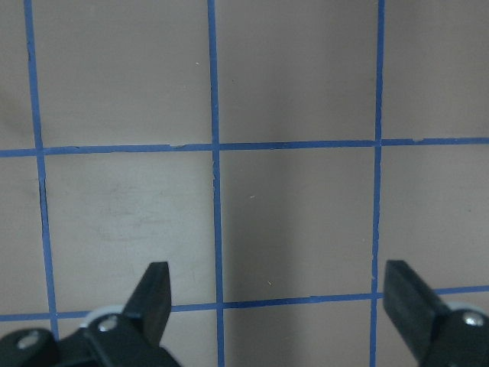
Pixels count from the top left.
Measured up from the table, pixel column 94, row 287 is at 0.0 centimeters.
